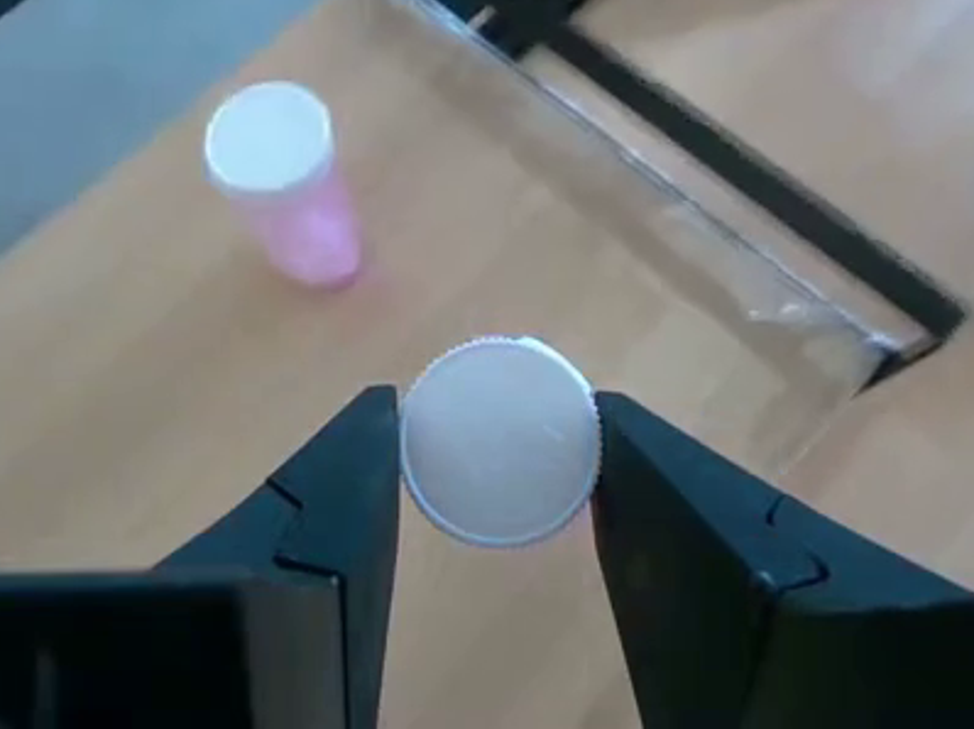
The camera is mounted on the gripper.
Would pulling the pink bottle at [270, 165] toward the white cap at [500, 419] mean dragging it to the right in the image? Yes
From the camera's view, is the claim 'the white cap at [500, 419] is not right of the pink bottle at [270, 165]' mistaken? Yes
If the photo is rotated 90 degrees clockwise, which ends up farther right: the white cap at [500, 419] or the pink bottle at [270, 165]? The pink bottle
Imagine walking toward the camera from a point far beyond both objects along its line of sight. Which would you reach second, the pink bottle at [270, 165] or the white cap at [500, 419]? The white cap
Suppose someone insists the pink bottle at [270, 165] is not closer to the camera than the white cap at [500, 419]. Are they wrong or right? Right
